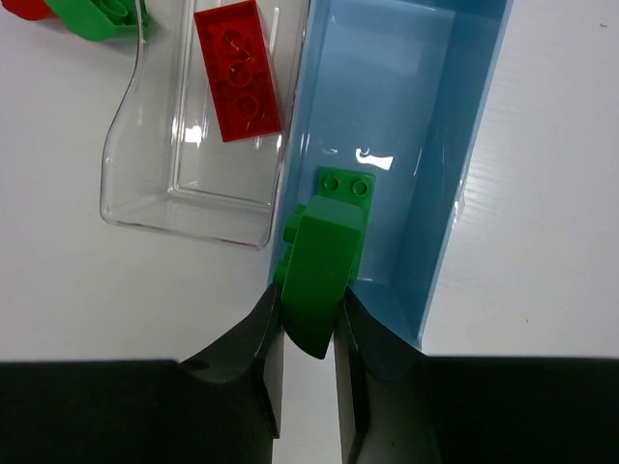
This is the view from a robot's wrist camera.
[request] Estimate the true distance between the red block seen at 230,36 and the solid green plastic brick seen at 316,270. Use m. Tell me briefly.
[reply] Around 0.137 m.
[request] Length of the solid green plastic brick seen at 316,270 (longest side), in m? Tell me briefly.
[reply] Best guess, 0.049 m.
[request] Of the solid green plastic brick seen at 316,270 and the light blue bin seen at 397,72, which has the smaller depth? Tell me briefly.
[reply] It looks like the solid green plastic brick is nearer.
